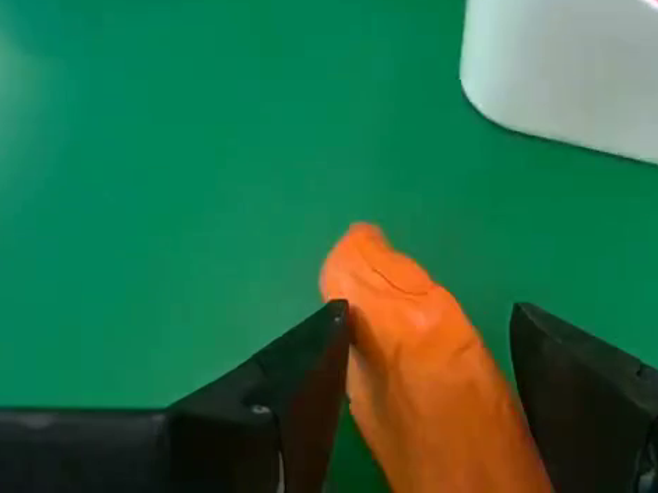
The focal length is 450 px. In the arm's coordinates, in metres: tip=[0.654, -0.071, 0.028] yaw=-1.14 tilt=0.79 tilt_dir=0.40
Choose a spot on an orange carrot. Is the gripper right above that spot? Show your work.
Orange carrot: pixel (422, 355)
Going straight down, the gripper lands at: (417, 324)
Gap right in the image ≈ 0.000 m
Gap up in the image ≈ -0.009 m
Image right, in the arm's axes = (cos(yaw), sin(yaw)) = (cos(-1.14), sin(-1.14)) = (0.418, -0.909)
Image up, in the arm's axes = (-sin(yaw), cos(yaw)) = (0.909, 0.418)
Move = gap right × image right + gap up × image up = 0.000 × (0.418, -0.909) + (-0.009) × (0.909, 0.418) = (-0.008, -0.004) m
Target = tip + move = (0.654, -0.071) + (-0.008, -0.004) = (0.646, -0.075) m
Length of the move = √((-0.008)² + (-0.004)²) = 0.009 m
Lined up (within 0.02 m)? 0.009 < 0.02, so yes
